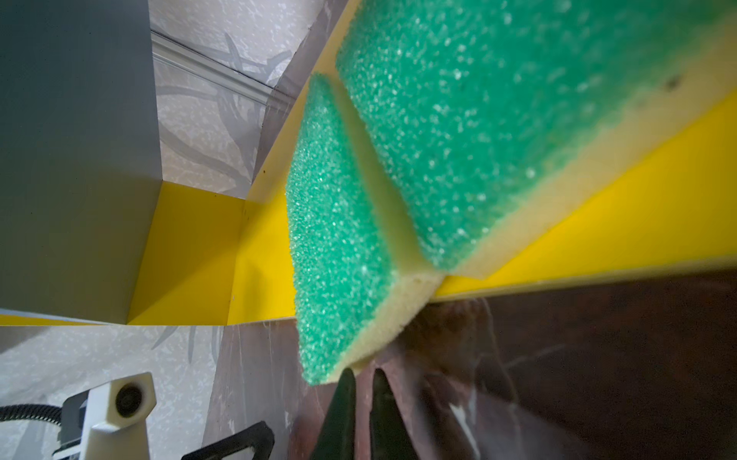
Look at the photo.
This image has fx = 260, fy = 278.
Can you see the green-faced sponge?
yes
